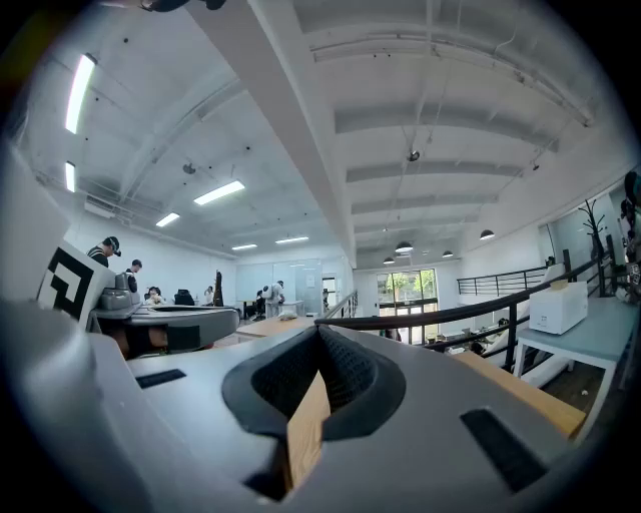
Going straight from the surface at [393, 303] to the surface at [254, 217] covers 21 ft.
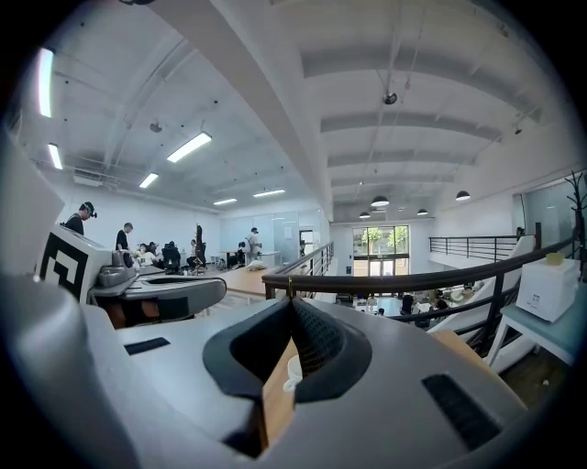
Going straight from the surface at [392, 257] to the surface at [315, 227] covers 12 ft.
